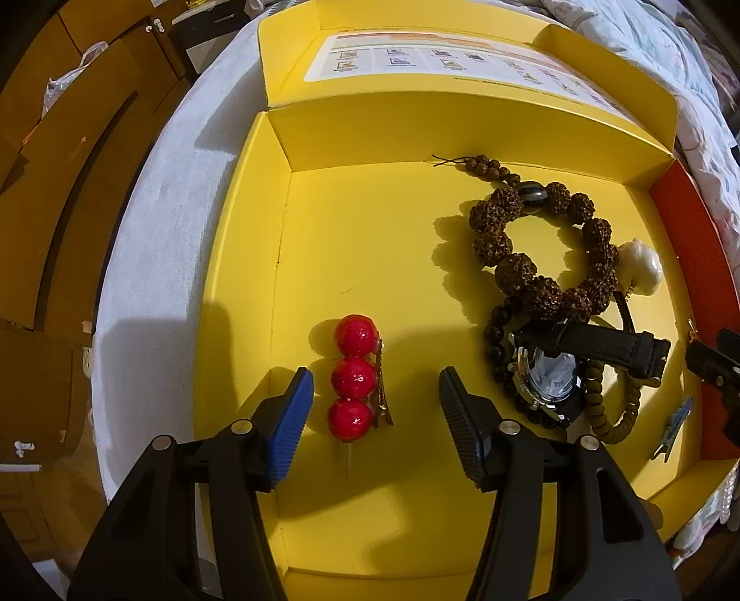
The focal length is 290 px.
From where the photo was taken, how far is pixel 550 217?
0.147 metres

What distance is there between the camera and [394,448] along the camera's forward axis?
11.6 centimetres

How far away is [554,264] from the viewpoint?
0.137 meters

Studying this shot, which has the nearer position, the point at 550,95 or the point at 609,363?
the point at 609,363

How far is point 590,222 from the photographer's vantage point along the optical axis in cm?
12.8

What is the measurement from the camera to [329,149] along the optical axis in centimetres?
15.7

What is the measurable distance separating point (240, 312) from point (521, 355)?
119 millimetres

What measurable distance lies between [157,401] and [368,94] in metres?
0.208

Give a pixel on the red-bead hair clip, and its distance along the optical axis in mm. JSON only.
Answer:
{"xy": [354, 377], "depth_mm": 113}

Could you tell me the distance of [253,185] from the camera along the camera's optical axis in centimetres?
12.1

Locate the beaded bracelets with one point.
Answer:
[541,259]

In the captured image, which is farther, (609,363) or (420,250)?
(420,250)

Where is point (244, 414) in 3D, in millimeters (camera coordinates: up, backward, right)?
(-47, -103, -52)

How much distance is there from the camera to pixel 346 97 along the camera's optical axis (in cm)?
12.5

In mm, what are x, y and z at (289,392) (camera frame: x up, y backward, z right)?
(-32, -92, -28)

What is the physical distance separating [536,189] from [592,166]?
8.5 cm

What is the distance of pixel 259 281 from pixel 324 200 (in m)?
0.066

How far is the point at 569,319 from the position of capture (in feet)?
0.330

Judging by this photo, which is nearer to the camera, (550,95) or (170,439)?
(170,439)
